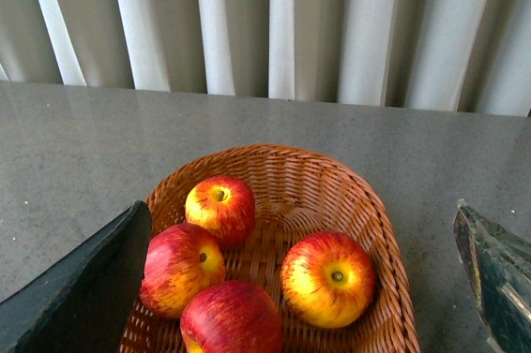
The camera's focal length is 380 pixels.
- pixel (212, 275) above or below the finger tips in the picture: below
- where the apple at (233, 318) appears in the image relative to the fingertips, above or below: below
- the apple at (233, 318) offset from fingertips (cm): 2.8 to the left, 14.6 down and 6.7 forward
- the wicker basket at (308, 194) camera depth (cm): 43.0
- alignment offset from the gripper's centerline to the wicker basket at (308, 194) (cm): 4.2 to the right and 20.3 down
